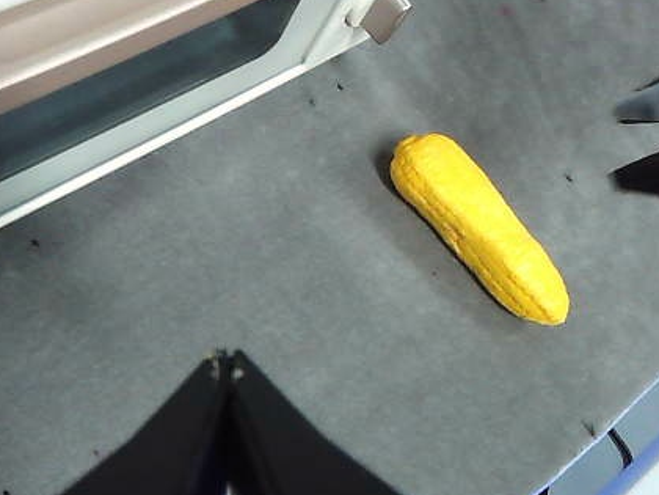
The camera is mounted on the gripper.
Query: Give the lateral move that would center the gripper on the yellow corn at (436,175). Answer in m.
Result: right by 0.121m
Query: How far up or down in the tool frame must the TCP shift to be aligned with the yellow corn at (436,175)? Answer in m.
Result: down by 0.044m
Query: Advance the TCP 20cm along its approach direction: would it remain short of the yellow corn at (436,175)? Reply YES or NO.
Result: YES
